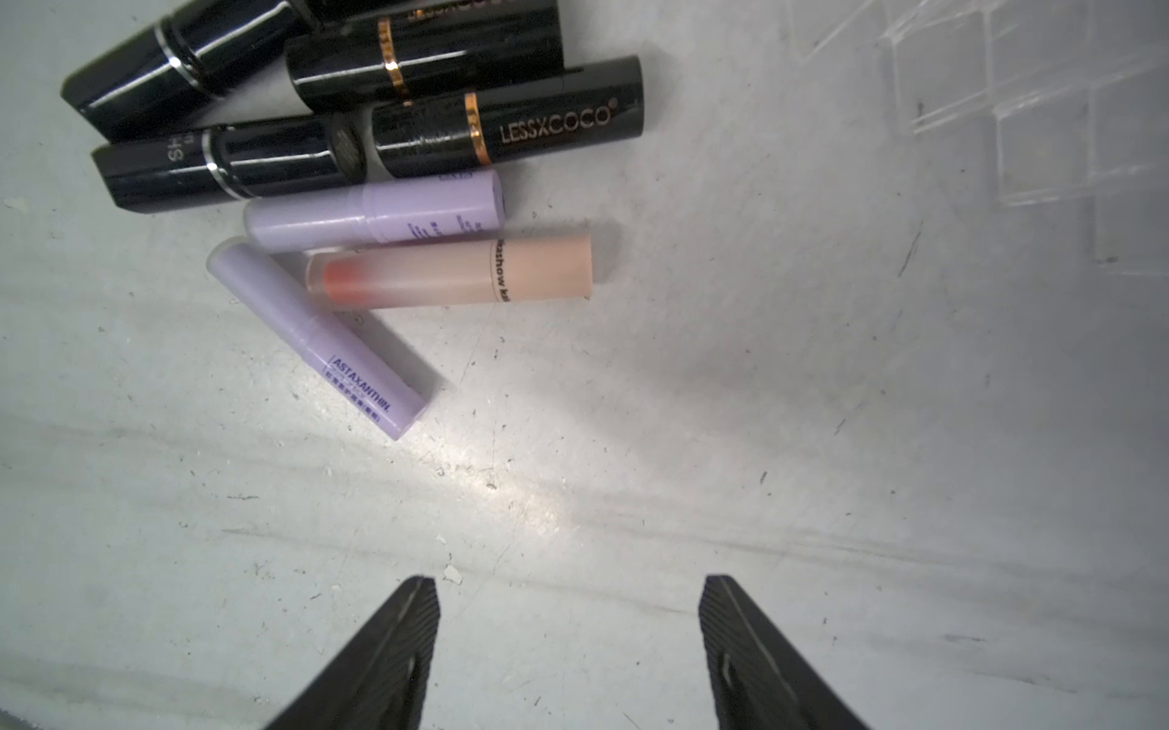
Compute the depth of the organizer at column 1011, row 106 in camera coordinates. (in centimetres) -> ~12.6 cm
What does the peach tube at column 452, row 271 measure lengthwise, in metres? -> ~0.095 m
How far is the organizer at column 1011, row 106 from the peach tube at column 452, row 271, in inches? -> ~7.1 in
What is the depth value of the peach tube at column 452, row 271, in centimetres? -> ~13.2 cm
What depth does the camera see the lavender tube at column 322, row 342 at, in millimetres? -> ~138 mm
